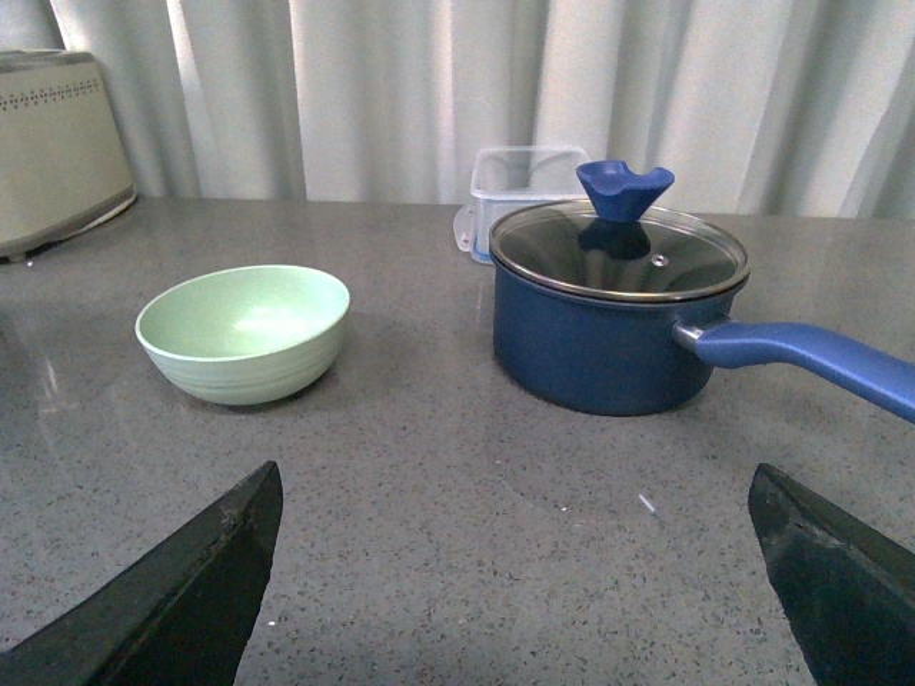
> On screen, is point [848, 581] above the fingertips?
no
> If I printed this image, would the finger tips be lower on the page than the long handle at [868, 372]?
yes
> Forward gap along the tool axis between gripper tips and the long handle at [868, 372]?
about 5.2in
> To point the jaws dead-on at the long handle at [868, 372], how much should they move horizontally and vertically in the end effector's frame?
6.7in right and 2.4in down
